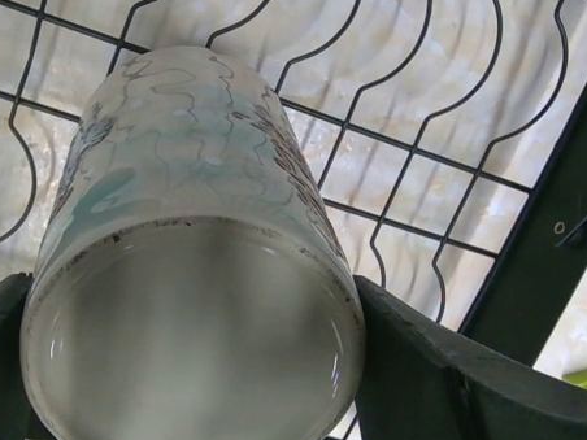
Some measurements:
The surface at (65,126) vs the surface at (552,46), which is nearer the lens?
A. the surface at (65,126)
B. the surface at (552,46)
A
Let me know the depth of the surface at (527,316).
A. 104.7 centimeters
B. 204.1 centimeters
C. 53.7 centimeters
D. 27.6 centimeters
D
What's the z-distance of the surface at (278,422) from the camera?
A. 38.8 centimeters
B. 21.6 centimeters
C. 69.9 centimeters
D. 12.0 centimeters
D
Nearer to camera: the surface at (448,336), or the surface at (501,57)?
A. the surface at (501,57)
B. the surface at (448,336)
B
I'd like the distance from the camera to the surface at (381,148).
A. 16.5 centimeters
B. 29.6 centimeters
B
